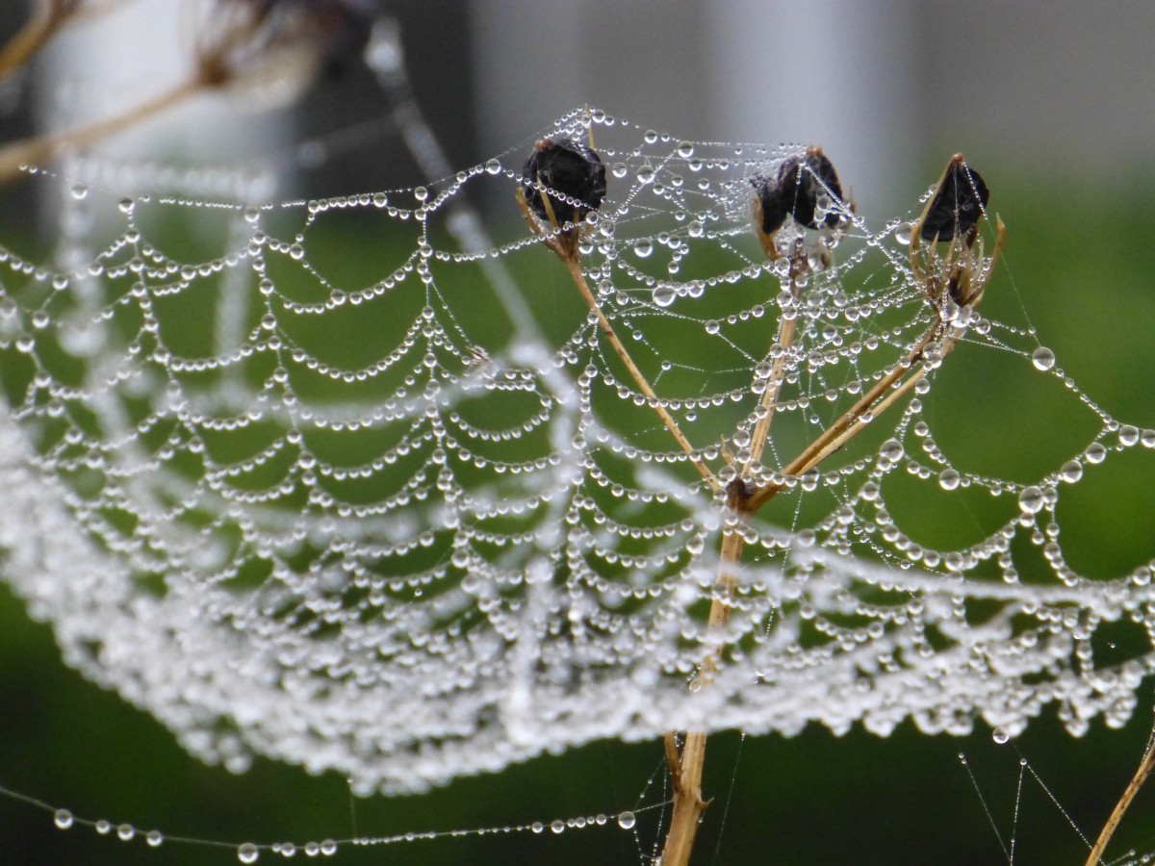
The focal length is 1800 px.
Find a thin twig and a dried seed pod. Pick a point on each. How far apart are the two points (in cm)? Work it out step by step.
Thin twig: at (578, 279), depth ≈ 15.5 cm
Dried seed pod: at (798, 191), depth ≈ 14.8 cm
Gap across the image ≈ 1.9 cm
Depth gap = 15.5 - 14.8 = 0.7 cm
Distance = sqrt(gap across the image^2 + depth gap^2) = sqrt(1.9^2 + 0.7^2) = 2.0 cm
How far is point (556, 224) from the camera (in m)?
0.156
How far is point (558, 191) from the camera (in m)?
0.153
